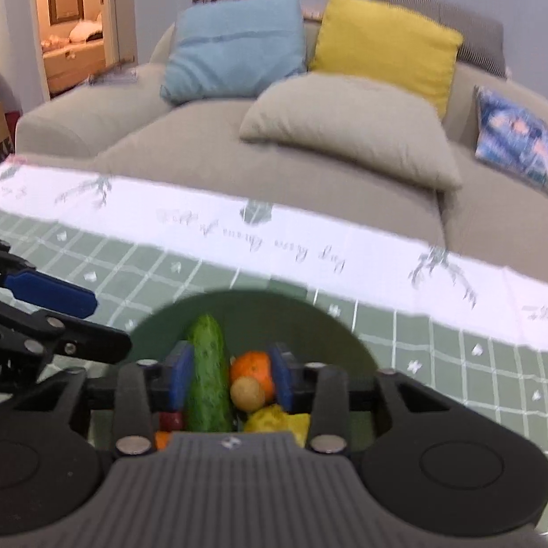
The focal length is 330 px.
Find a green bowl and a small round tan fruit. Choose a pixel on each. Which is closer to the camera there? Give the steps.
Green bowl: pixel (255, 319), depth ≈ 26.9 cm
Small round tan fruit: pixel (248, 394), depth ≈ 23.1 cm
Depths: 23.1 < 26.9
Closer: small round tan fruit
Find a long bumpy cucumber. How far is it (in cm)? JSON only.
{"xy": [208, 412], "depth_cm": 21.9}
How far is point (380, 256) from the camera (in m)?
0.41
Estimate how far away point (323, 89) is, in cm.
64.2
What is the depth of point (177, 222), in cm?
46.0
